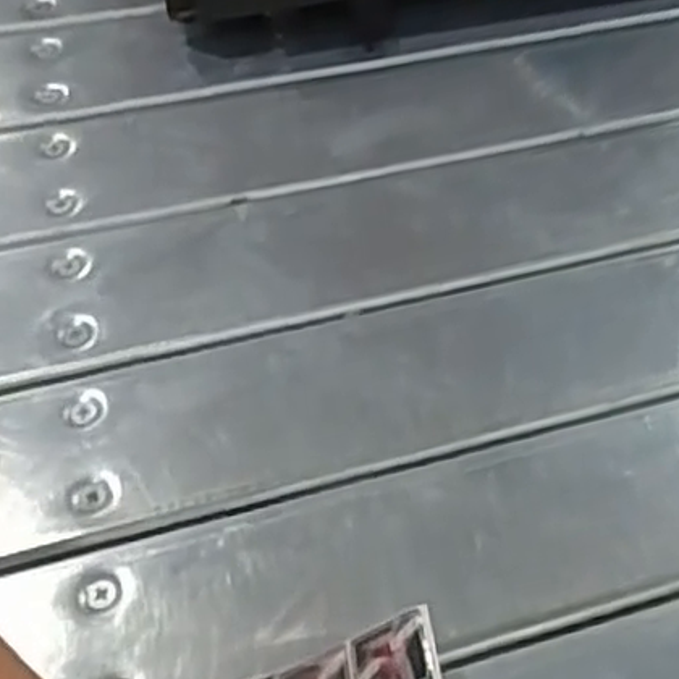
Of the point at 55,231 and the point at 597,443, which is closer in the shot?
the point at 597,443

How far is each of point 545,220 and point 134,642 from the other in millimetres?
338

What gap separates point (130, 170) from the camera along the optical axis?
0.67 metres

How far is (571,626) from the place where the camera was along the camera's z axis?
505 mm

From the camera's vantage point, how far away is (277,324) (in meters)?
0.60

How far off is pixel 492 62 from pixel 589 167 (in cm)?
12.8

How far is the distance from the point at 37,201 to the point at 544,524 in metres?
0.37

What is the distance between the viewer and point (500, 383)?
568 mm

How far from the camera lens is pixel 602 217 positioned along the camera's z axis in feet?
2.11

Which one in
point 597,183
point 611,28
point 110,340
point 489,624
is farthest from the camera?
point 611,28

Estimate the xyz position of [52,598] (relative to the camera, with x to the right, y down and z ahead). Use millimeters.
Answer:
(-133, 119, 514)

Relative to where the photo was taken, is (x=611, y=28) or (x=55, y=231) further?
(x=611, y=28)

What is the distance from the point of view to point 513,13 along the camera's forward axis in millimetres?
762

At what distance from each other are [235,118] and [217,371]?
8.11 inches

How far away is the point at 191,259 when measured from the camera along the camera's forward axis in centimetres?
63.5

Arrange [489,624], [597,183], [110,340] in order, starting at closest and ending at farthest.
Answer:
[489,624]
[110,340]
[597,183]

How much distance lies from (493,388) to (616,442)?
0.07 metres

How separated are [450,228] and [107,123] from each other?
0.816ft

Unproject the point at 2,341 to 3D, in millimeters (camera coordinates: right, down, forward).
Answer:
(-189, -1, 600)

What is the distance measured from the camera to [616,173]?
66.6 cm

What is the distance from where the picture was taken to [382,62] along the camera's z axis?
29.15 inches

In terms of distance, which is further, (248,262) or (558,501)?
(248,262)

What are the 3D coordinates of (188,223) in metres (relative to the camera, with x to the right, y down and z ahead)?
(-0.095, -0.074, 0.655)
